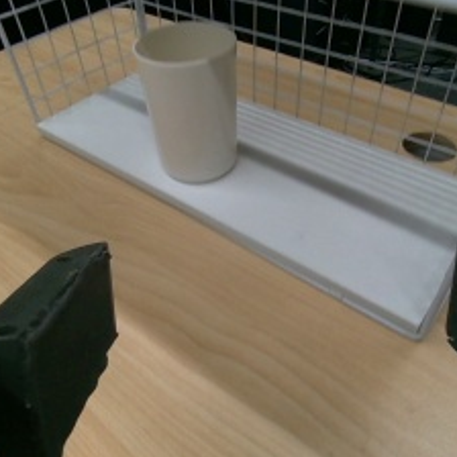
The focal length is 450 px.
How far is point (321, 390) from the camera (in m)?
0.25
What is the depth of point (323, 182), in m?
0.35
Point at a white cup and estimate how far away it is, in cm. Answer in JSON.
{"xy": [184, 52], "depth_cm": 34.0}
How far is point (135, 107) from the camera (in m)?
0.45
